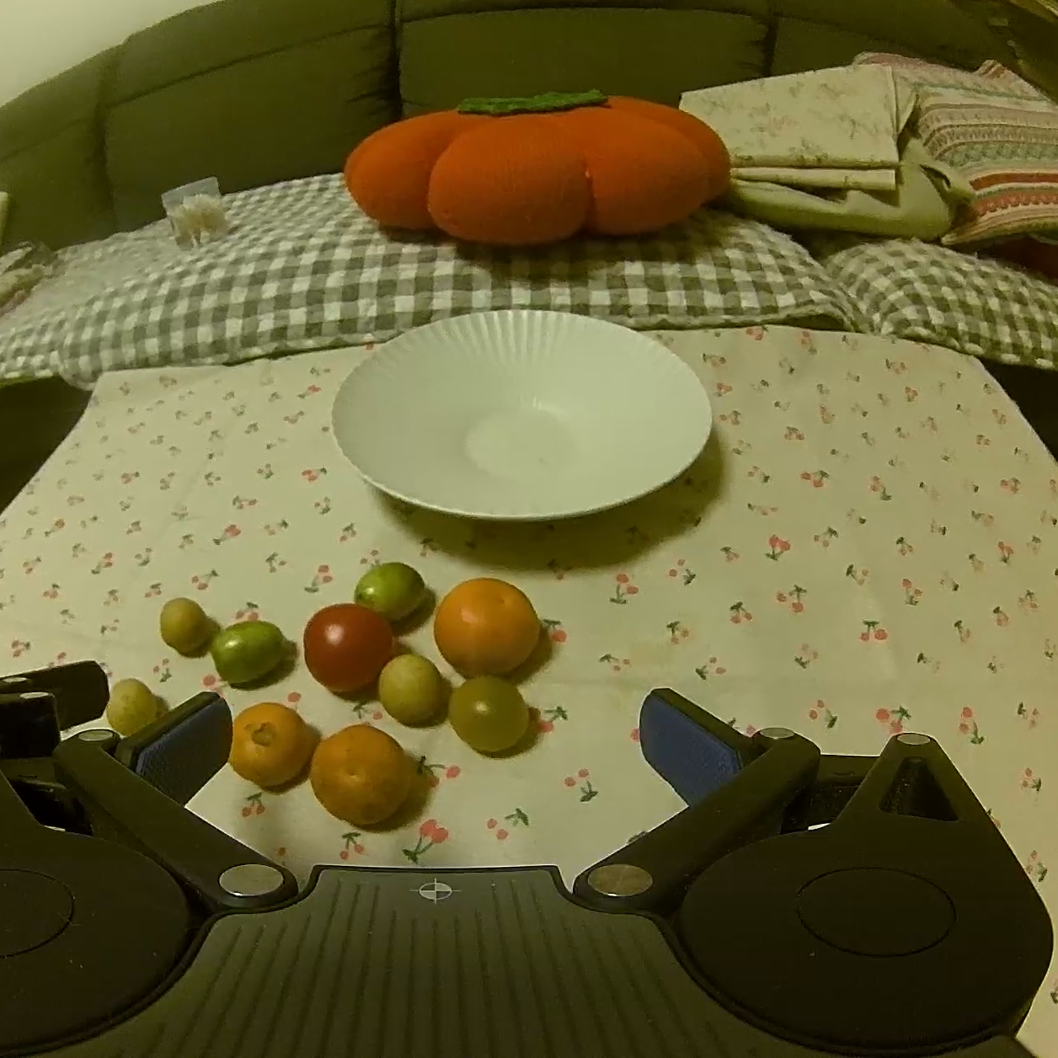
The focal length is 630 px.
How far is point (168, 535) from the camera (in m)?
0.36
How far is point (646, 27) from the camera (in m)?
0.65
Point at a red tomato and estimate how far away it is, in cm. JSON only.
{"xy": [346, 656], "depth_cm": 24.8}
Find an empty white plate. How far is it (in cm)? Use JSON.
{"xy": [521, 360], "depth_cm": 40.0}
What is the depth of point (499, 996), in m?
0.04
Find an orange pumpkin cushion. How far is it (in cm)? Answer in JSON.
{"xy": [538, 166], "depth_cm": 40.8}
